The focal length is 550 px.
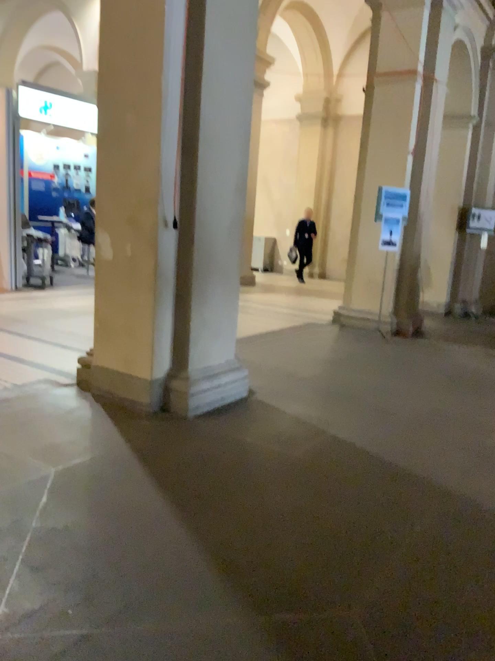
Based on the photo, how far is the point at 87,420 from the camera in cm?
343

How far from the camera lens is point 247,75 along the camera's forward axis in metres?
3.72

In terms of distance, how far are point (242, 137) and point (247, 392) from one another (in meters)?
1.83

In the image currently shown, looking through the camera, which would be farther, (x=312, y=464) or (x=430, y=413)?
(x=430, y=413)

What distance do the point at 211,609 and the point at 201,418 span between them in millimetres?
1848

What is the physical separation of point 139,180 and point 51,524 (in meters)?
2.12

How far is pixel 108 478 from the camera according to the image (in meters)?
2.69

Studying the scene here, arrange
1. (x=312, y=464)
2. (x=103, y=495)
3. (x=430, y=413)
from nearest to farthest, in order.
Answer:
1. (x=103, y=495)
2. (x=312, y=464)
3. (x=430, y=413)

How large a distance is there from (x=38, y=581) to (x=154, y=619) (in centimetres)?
46

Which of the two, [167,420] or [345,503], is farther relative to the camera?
[167,420]

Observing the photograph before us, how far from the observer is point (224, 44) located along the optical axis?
3461mm

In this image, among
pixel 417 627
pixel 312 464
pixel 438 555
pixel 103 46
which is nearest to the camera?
pixel 417 627

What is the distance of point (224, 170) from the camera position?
3627 mm

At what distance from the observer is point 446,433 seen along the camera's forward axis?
365cm

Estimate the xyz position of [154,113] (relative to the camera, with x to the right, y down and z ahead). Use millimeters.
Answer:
(-576, -1317, 3387)

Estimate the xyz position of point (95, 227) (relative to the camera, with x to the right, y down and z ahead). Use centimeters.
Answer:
(-104, -69, 374)

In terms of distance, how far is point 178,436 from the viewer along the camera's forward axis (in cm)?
327

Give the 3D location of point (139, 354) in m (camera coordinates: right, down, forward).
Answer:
(-0.71, 0.16, 3.61)

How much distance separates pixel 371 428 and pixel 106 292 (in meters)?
2.00

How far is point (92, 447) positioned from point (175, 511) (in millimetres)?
836

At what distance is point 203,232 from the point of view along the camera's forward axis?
3.64 meters

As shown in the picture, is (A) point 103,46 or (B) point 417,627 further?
(A) point 103,46

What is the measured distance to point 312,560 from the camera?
2.13 meters
